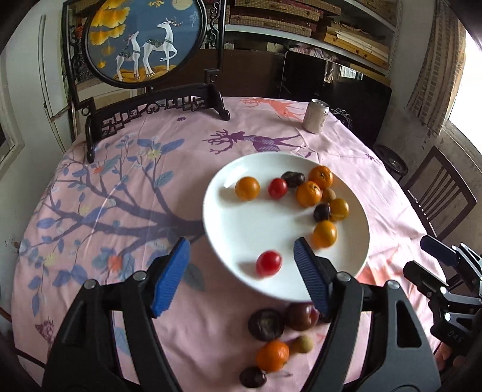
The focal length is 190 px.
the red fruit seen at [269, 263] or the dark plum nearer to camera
I'd say the red fruit.

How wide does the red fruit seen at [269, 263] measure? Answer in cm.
Maybe 3.0 centimetres.

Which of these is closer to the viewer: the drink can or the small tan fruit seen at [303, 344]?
It looks like the small tan fruit is nearer.

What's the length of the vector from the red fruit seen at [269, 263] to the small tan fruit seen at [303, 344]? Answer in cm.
About 10.7 centimetres, straight-line.

